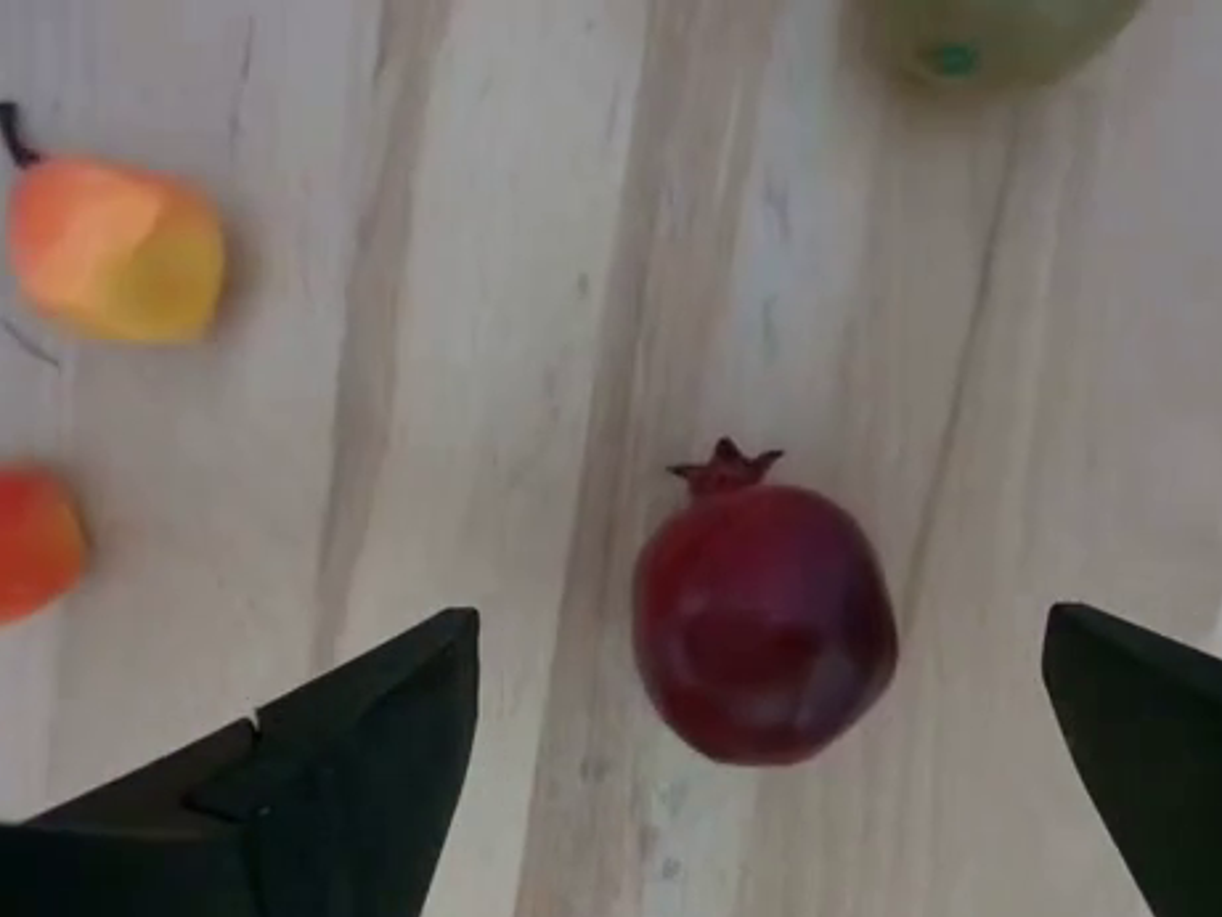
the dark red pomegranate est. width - 42 mm
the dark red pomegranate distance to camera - 130 mm
